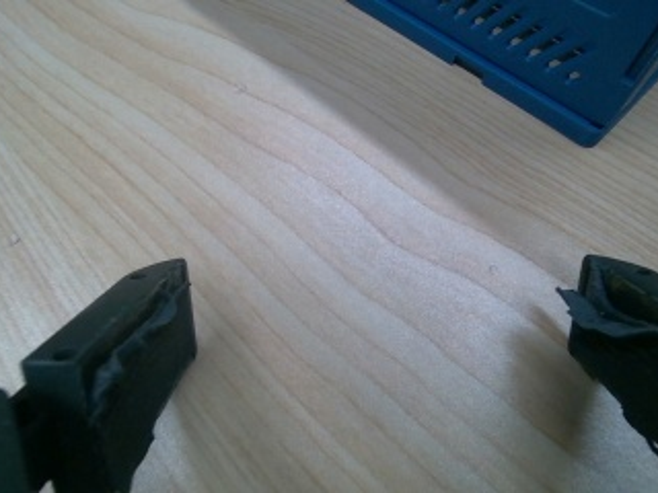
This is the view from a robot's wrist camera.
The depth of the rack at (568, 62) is 0.121 metres.
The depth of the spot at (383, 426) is 0.095 metres.
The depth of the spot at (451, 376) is 0.099 metres.
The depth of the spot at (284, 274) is 0.112 metres.
